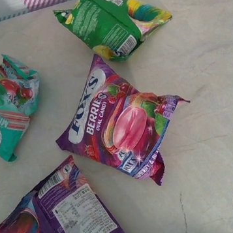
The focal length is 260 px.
How much should the hand move in the plane perpendicular to the gripper's axis to point right at the green packet @ (112, 17) in centimeters? No need to be exact. -> right by 1, then up by 1
How far forward until the jaws are level with the green packet @ (112, 17) in centimeters? No need to be exact. Number only. -> 31
